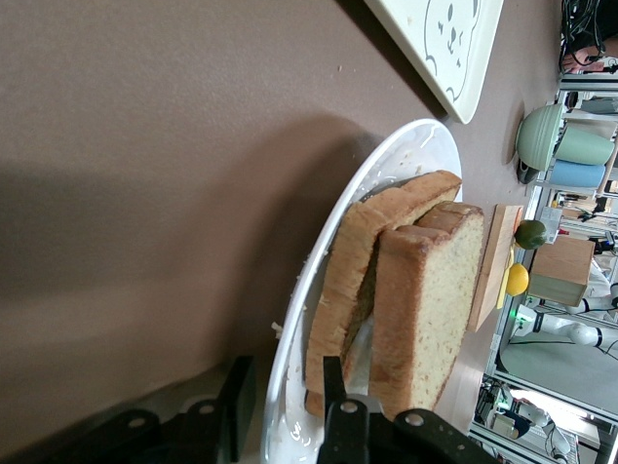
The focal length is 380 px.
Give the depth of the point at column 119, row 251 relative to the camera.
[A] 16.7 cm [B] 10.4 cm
B
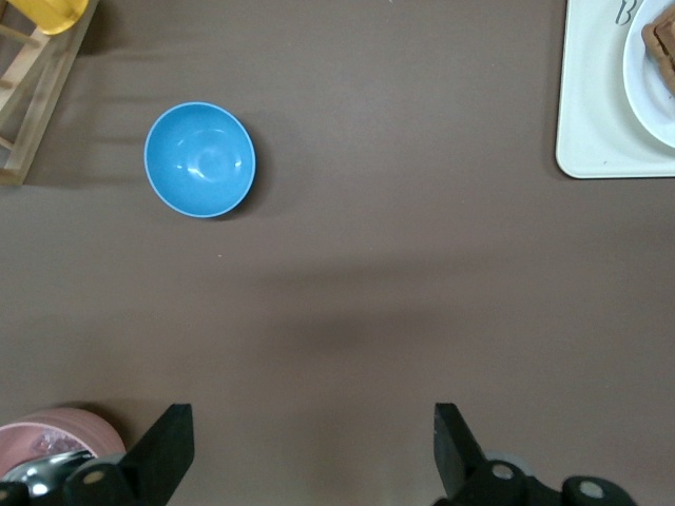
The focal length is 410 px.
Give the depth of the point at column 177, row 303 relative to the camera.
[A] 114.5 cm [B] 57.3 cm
B
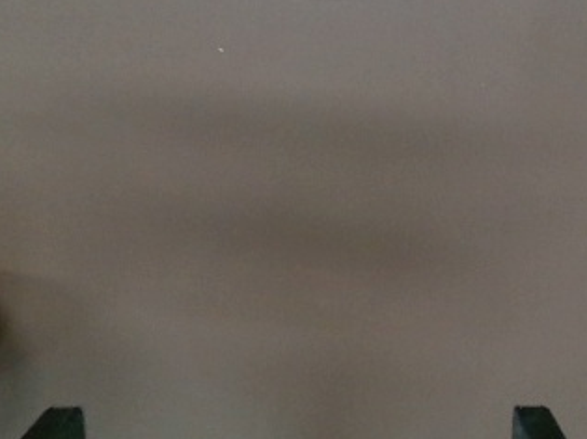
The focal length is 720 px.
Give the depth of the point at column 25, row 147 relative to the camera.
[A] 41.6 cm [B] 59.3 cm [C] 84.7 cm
B
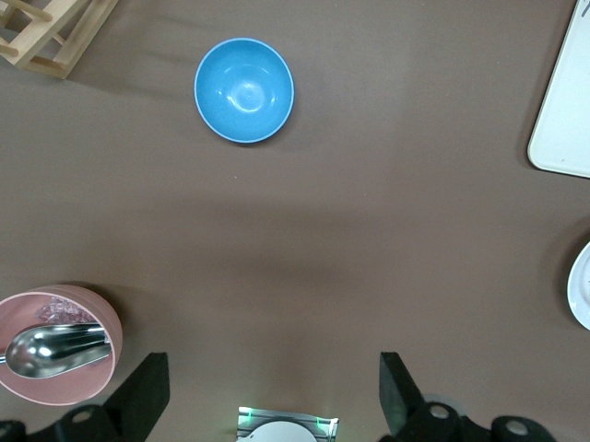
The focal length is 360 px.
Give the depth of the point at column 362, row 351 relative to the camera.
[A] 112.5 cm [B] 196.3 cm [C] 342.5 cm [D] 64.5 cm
D
